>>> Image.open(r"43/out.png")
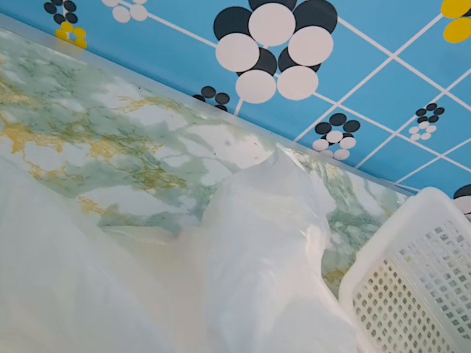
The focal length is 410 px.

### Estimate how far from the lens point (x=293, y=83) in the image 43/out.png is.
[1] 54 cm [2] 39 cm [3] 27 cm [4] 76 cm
[1]

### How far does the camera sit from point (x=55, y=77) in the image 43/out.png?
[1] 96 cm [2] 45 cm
[2]

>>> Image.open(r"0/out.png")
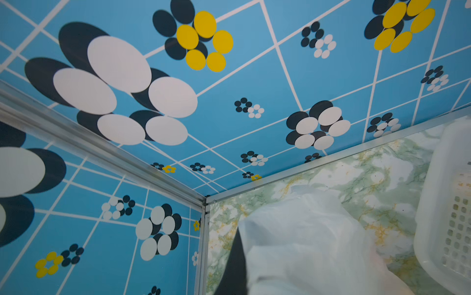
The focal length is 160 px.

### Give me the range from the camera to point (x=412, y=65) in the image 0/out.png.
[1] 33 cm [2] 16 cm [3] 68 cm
[1]

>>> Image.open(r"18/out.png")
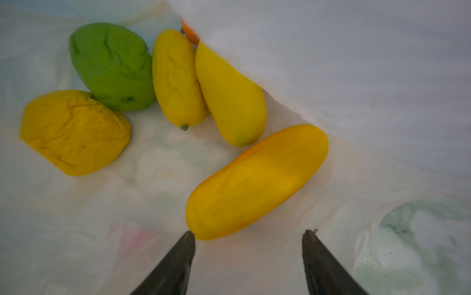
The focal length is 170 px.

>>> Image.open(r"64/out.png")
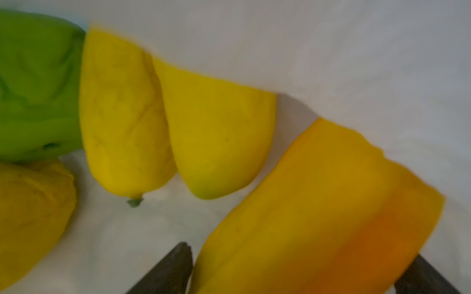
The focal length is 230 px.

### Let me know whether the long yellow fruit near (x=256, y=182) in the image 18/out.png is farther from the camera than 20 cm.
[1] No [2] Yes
[1]

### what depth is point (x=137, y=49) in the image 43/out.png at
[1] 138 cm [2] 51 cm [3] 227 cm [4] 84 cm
[2]

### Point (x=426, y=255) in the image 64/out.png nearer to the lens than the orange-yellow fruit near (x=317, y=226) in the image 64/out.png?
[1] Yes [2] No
[2]

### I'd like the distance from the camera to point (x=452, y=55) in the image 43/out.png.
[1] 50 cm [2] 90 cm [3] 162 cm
[1]

